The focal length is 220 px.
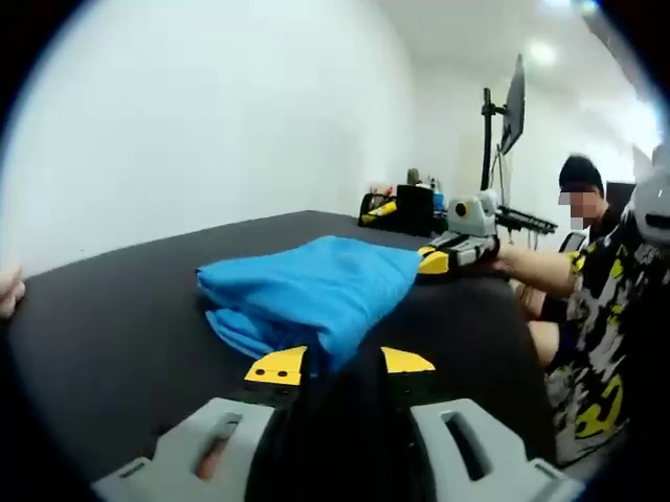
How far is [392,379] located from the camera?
0.242 feet

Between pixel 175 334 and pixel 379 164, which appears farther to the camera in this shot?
pixel 379 164

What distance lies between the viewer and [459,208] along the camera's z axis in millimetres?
325

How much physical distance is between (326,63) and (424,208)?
76.2cm

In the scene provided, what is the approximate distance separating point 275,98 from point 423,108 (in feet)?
6.83

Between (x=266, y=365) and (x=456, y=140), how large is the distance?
2.57 m

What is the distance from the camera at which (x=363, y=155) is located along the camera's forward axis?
119.4 centimetres

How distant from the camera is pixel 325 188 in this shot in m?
0.95

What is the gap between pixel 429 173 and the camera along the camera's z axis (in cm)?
216.0

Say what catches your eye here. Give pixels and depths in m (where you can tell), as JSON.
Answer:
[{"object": "black table", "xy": [115, 314]}, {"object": "patterned shirt", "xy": [601, 314]}, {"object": "stand", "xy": [487, 141], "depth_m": 0.745}, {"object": "folded blue cloth", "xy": [314, 287]}]

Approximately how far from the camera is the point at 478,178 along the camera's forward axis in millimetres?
1930

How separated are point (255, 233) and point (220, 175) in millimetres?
212

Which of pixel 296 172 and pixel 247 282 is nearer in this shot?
pixel 247 282

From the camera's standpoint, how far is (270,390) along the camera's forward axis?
6.9cm

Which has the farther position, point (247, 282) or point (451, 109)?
point (451, 109)

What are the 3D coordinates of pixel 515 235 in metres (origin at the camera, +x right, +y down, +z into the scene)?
(1.997, -0.178, 1.911)

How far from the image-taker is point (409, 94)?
170.4cm

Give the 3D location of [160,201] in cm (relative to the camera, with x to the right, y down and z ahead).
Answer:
(-41.8, -11.8, 38.6)
